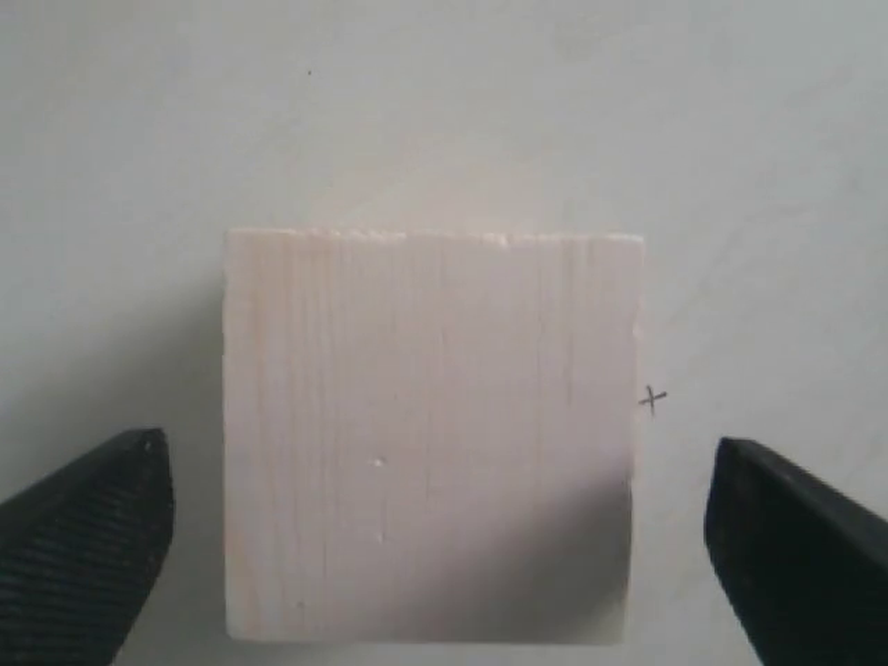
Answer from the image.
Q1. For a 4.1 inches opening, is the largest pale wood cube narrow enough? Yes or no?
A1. Yes

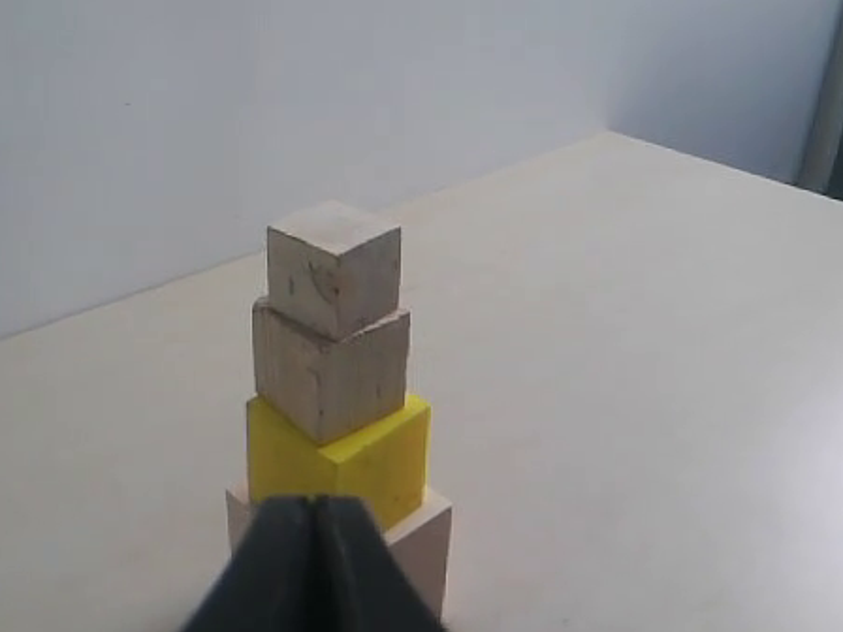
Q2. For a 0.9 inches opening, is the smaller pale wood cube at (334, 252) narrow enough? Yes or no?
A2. No

